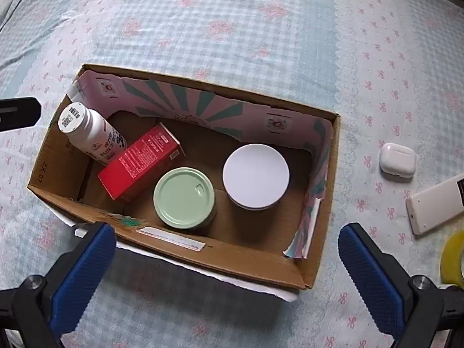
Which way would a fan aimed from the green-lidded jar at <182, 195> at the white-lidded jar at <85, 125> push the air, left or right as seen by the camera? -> left
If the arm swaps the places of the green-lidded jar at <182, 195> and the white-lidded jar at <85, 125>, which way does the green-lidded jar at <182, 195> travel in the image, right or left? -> left
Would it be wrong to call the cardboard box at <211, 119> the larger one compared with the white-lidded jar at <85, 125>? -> no
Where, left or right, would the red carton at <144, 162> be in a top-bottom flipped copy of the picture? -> left
